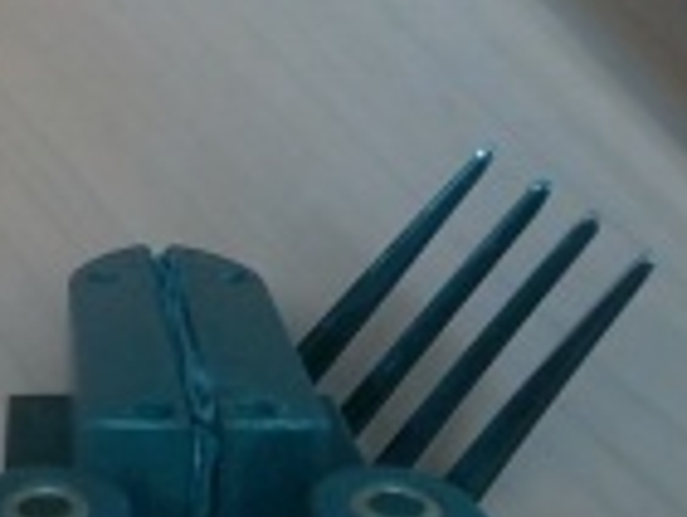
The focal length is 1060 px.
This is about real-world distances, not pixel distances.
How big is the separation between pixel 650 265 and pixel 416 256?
0.080 ft

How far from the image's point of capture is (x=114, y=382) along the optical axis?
0.259 ft

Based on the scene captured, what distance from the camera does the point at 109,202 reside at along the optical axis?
0.117 metres

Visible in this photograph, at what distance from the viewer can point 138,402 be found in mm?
77

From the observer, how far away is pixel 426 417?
117 mm

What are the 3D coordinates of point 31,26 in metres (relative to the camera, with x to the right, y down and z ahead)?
(-0.036, -0.027, 0.120)

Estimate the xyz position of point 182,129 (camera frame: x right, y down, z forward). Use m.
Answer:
(-0.018, -0.015, 0.121)

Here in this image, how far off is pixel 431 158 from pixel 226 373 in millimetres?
52

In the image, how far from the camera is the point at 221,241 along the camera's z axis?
0.389 ft

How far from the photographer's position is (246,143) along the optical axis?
0.122 meters

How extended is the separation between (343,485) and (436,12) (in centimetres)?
7.2

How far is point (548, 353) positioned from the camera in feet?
0.402

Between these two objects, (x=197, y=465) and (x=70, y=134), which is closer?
(x=197, y=465)

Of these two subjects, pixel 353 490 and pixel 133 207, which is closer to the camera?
pixel 353 490

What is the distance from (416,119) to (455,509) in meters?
0.062

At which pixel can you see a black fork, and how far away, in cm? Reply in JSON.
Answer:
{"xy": [504, 334], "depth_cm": 12.1}

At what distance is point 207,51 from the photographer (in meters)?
0.124
